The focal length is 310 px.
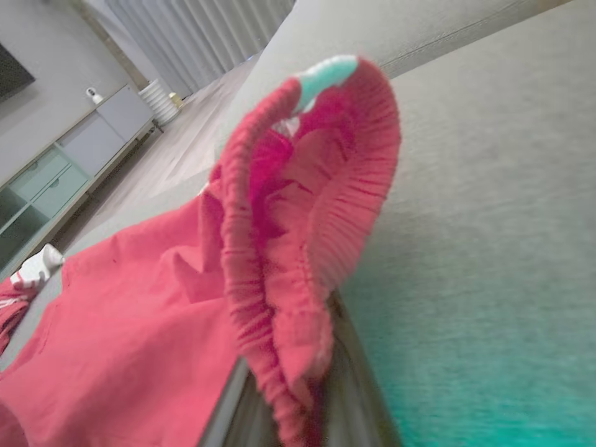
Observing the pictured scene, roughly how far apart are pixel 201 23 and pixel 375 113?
3932mm

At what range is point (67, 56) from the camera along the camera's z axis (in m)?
2.69

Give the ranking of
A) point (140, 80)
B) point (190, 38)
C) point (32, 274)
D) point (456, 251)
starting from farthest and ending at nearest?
point (190, 38) > point (140, 80) > point (32, 274) > point (456, 251)

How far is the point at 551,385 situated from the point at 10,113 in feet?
10.17

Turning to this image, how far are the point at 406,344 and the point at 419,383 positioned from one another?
1.3 cm

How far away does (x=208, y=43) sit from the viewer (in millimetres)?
3423

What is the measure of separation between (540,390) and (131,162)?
315.7 cm

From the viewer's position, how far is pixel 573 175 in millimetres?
106

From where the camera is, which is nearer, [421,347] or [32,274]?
[421,347]

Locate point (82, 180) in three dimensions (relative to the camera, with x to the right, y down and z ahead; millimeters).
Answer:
(-1508, -297, 2153)

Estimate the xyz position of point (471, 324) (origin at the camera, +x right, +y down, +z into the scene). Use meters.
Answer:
(0.053, 0.031, 0.090)

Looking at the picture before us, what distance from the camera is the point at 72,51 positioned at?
275.4 centimetres

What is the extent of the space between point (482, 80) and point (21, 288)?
19.96 inches

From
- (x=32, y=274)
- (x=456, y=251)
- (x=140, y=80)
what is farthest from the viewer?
(x=140, y=80)

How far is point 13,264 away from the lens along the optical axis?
169.2 cm

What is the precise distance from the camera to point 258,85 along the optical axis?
1.882 ft

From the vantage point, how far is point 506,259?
98 mm

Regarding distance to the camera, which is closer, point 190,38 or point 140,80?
point 140,80

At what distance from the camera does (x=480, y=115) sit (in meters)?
0.16

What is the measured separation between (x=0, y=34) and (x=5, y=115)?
66.6 cm

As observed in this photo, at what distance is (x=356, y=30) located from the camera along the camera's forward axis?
1.600ft

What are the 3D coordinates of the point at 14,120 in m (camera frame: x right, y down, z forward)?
(-2.036, -0.745, 2.189)
